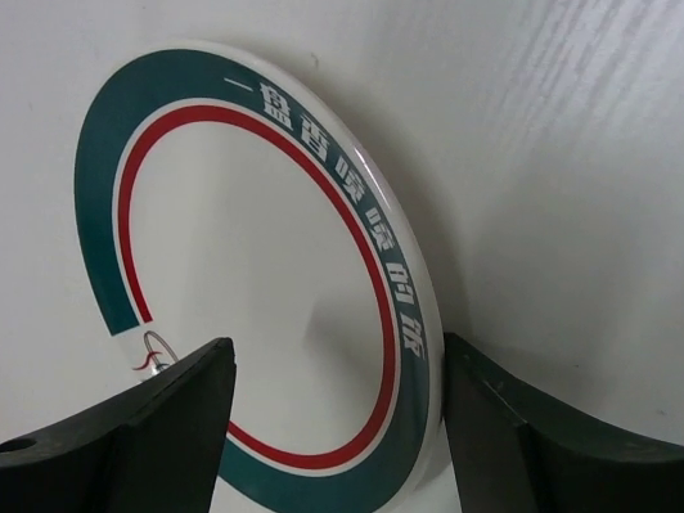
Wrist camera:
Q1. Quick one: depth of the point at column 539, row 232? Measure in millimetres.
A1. Approximately 123 mm.

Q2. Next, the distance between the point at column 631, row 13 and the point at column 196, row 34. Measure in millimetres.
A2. Approximately 131 mm.

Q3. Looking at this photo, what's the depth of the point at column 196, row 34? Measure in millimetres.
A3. Approximately 172 mm.

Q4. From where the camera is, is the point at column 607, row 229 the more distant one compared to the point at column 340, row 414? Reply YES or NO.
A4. NO.

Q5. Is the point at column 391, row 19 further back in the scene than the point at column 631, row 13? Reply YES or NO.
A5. YES.

